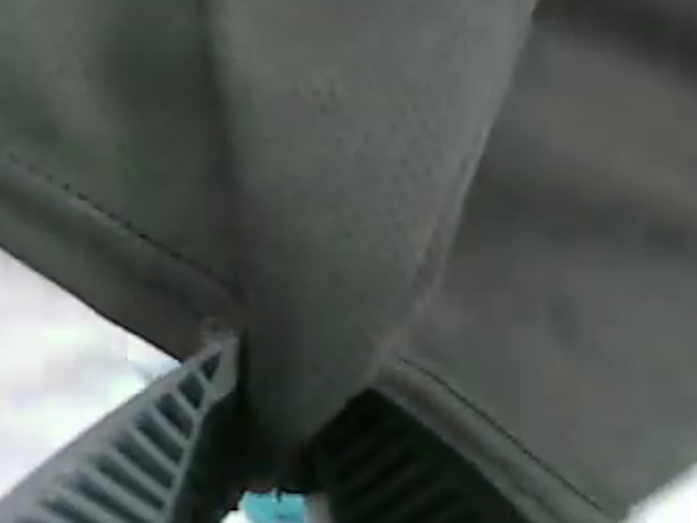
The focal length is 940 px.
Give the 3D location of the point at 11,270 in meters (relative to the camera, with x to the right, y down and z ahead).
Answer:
(-0.062, 0.002, 0.172)

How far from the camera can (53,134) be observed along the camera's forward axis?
0.138 m

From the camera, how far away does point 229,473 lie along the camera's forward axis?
0.116 meters

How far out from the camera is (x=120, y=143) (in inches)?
5.48

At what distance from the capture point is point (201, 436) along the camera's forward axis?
0.358ft

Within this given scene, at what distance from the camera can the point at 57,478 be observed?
0.098m

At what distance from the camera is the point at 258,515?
0.182 meters

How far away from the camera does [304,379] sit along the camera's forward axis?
12.1 centimetres

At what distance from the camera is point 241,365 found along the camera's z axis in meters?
0.126

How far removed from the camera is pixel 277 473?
0.120 metres
